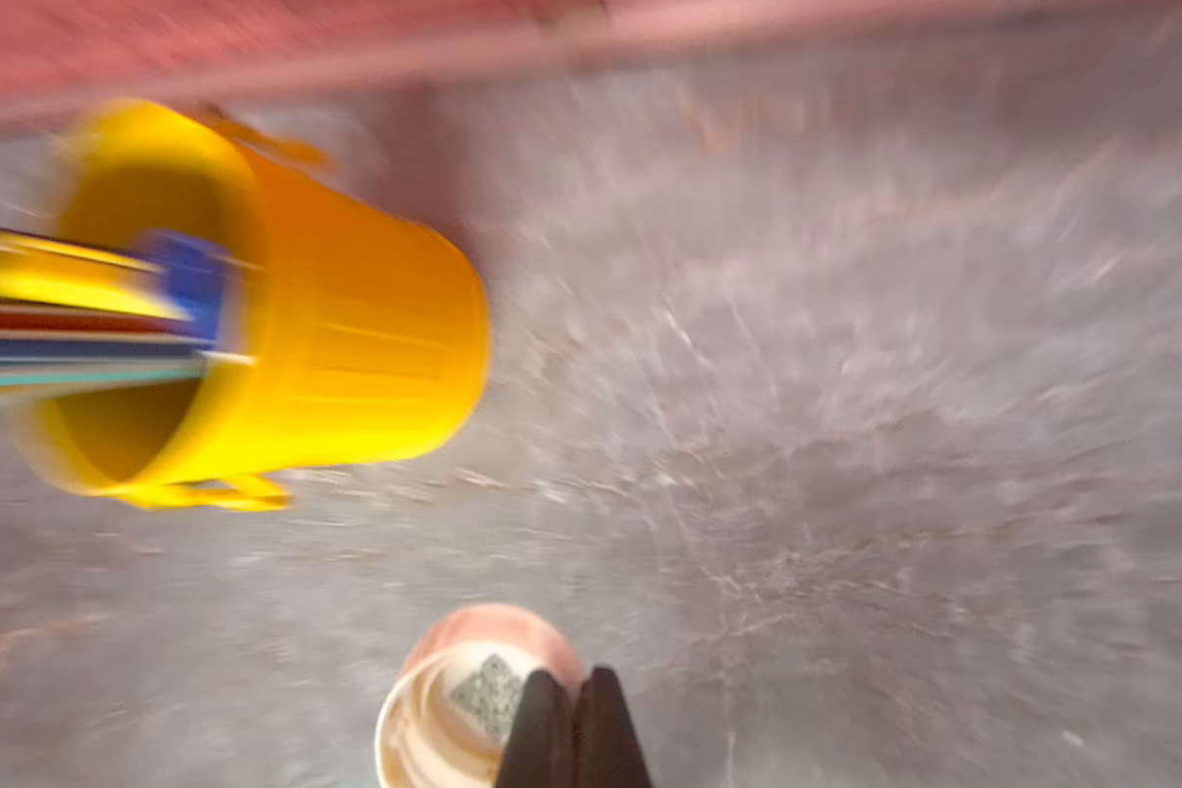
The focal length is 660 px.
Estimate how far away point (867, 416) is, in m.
0.217
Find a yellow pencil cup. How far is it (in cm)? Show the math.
Position in the image: (354, 372)
Opposite edges: (228, 507), (296, 169)
Size in pixels = √((296 - 228)² + (507 - 169)²) = 345 px
Actual size ≈ 9.8 cm
Depth = focal length × actual size / size in pixels = 660 × 9.8 / 345 = 18.7 cm
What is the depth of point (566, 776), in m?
0.076
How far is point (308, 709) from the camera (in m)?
0.284
